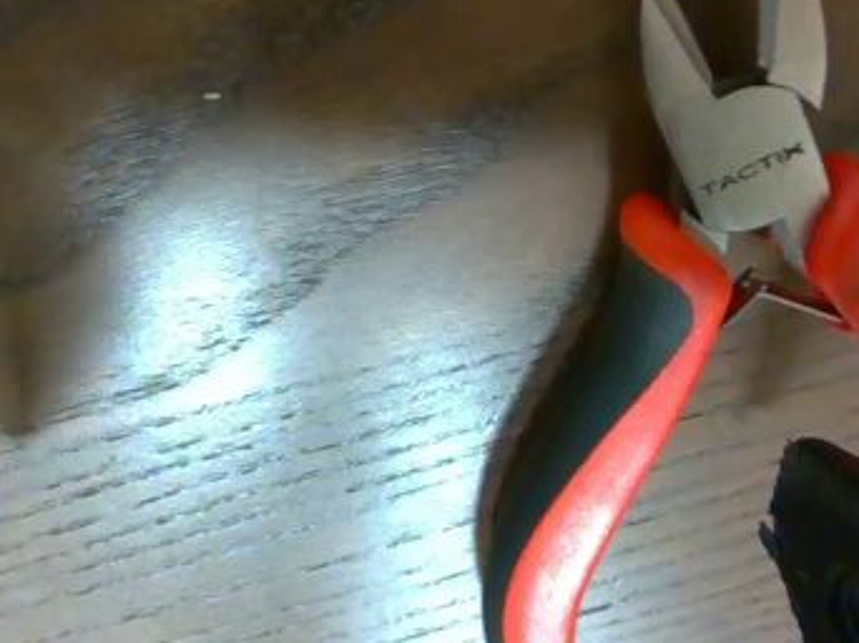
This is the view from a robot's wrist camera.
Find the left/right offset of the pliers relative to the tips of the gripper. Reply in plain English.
The arm's lateral step to align the jaws with the pliers is 3.9 centimetres right.

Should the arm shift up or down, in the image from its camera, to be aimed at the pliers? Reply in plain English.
For the fingers to point right at the pliers, the wrist-cam view says move up.

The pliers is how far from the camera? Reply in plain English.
In camera coordinates, the pliers has a depth of 8.0 centimetres.

